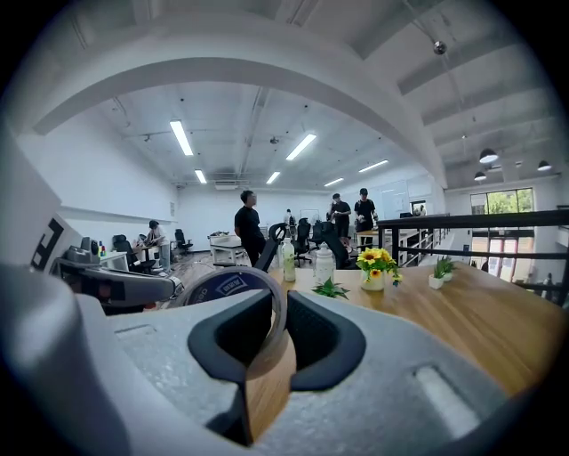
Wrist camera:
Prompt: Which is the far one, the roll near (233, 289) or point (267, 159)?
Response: point (267, 159)

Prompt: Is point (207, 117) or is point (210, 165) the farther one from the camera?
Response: point (210, 165)

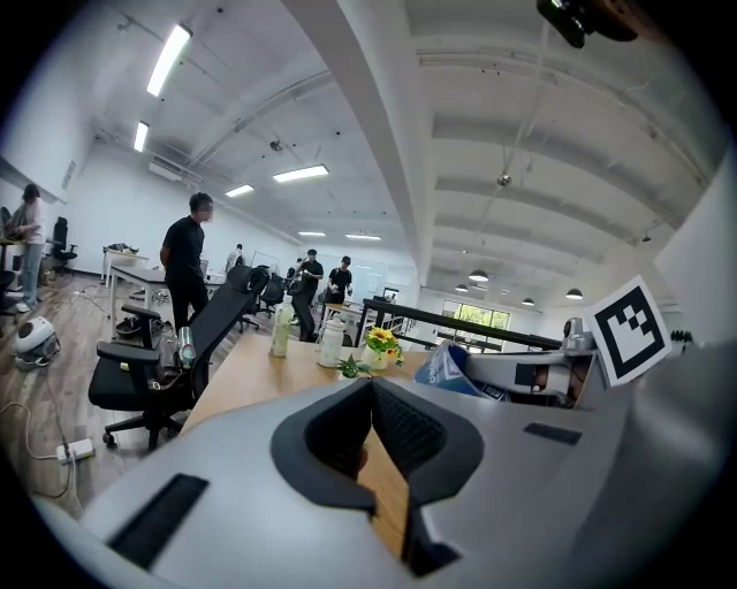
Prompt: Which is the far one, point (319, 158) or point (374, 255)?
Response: point (374, 255)

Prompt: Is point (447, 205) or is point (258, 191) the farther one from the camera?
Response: point (258, 191)

